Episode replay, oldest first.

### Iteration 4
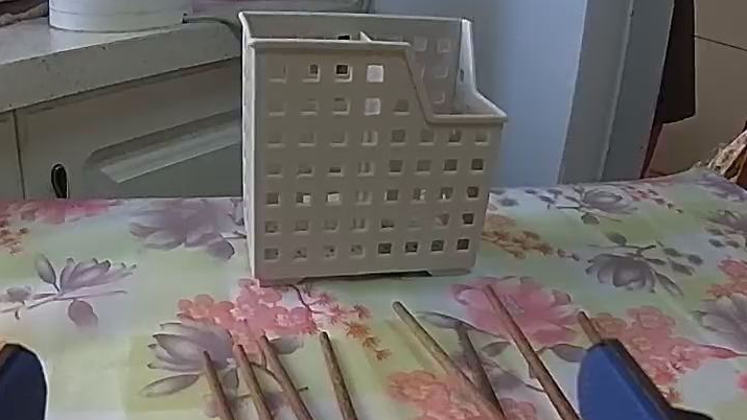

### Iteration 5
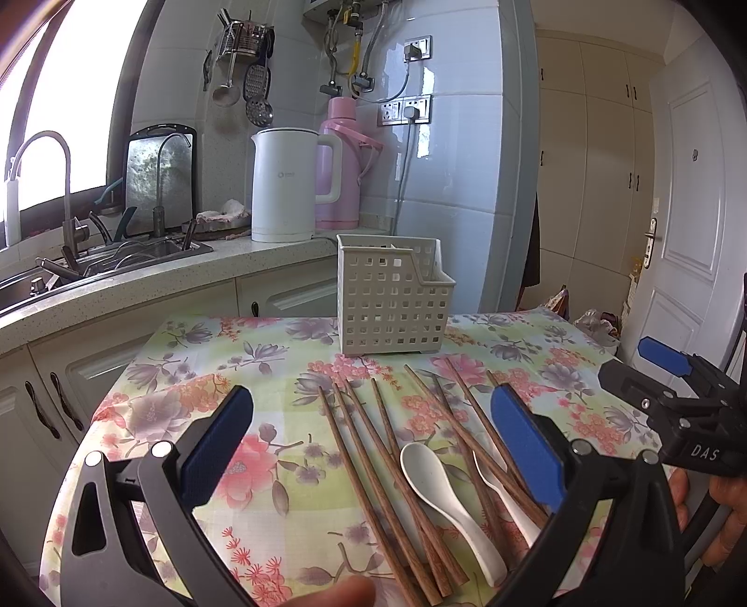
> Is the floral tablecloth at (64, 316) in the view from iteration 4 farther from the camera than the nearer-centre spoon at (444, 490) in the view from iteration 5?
Yes.
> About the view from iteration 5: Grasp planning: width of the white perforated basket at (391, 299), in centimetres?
14.6 centimeters.
